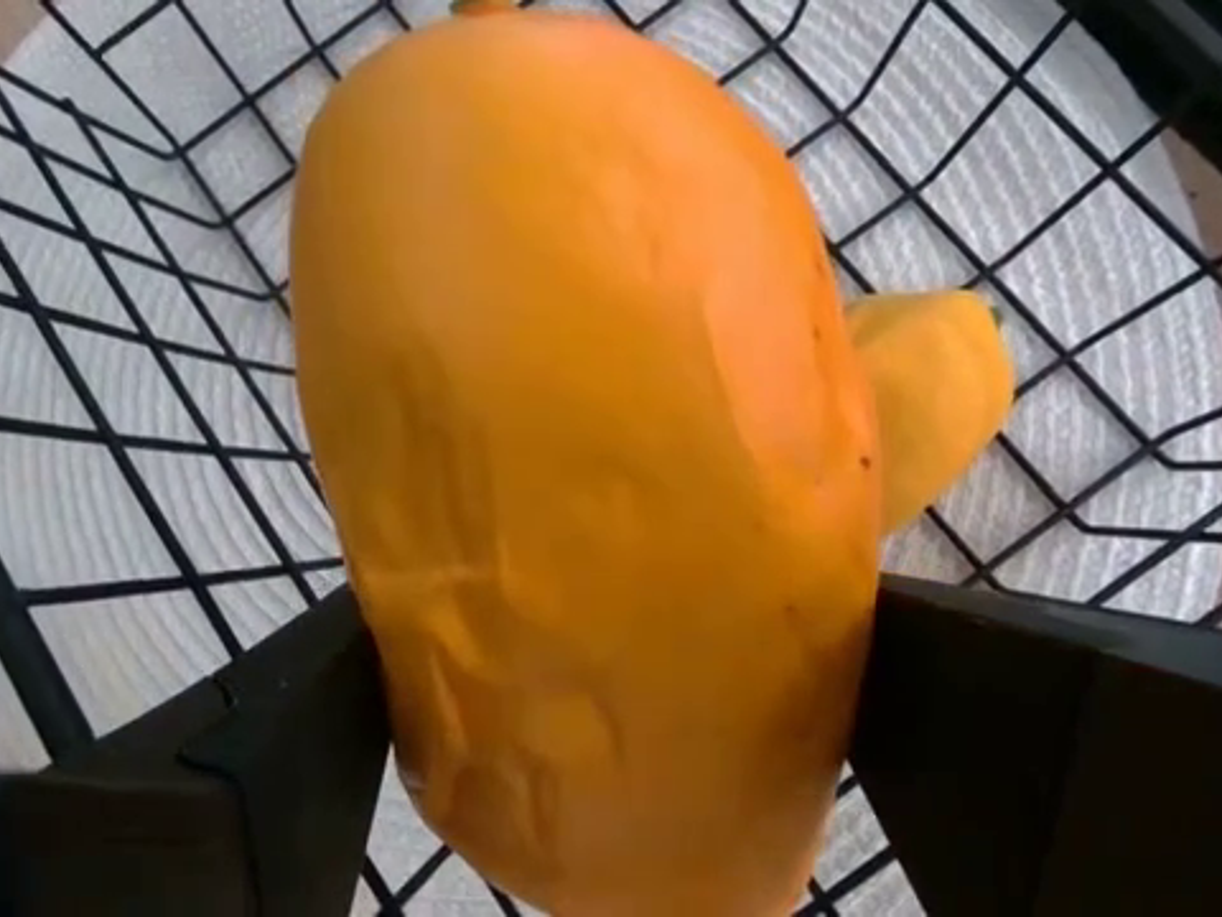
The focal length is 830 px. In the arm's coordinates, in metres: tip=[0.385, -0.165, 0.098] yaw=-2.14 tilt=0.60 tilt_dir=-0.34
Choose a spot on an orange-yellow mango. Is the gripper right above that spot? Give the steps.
Orange-yellow mango: at (584, 459)
Going straight down, the gripper lands at: (604, 601)
Offset right in the picture ≈ 0.001 m
Offset up in the picture ≈ 0.010 m
Picture right, in the arm's axes = (cos(yaw), sin(yaw)) = (cos(-2.14), sin(-2.14)) = (-0.539, -0.842)
Picture up, in the arm's axes = (-sin(yaw), cos(yaw)) = (0.842, -0.539)
Move = offset right × picture right + offset up × picture up = 0.001 × (-0.539, -0.842) + 0.010 × (0.842, -0.539) = (0.008, -0.006) m
Goal = tip + move = (0.385, -0.165) + (0.008, -0.006) = (0.393, -0.171) m
Length of the move = √(0.008² + (-0.006)²) = 0.010 m
Lined up (within 0.02 m)? 0.010 < 0.02, so yes
